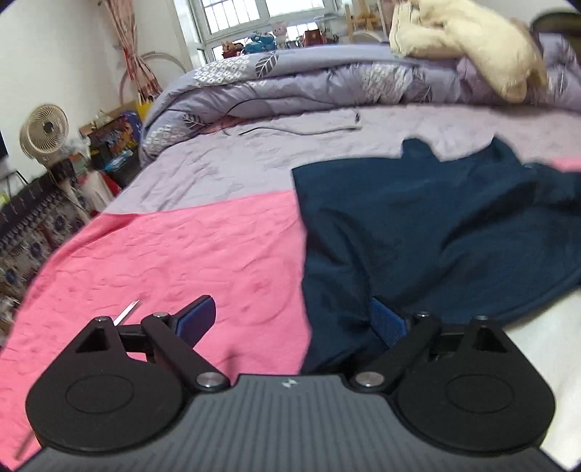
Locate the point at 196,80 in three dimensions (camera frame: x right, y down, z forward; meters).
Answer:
(-0.304, -0.490, 0.716)

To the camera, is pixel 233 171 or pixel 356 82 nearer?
pixel 233 171

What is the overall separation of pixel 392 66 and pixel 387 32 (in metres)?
1.489

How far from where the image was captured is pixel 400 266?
0.174 metres

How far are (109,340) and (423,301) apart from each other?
16.9 centimetres

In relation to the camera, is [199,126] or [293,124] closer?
[293,124]

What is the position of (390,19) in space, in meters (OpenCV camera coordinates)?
(0.737, -1.645, 1.468)

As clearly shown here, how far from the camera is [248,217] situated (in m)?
0.317

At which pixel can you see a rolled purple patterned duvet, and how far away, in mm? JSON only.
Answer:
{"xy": [291, 84], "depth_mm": 695}

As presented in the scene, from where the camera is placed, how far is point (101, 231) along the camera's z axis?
348 mm

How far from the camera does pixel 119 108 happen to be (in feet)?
4.982

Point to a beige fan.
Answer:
[44, 131]

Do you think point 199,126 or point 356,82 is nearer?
point 356,82

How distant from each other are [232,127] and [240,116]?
0.044m

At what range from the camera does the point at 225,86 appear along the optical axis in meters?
0.725

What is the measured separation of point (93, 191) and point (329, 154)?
55.29 inches

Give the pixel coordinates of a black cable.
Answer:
[295, 133]

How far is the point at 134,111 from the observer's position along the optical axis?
151.6 centimetres

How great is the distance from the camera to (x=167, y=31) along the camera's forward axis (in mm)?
1613

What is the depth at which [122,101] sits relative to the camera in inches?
73.37

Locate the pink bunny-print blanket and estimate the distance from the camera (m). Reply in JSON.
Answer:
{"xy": [182, 254], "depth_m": 0.282}

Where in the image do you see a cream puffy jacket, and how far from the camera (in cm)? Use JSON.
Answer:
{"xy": [472, 44], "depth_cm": 49.4}
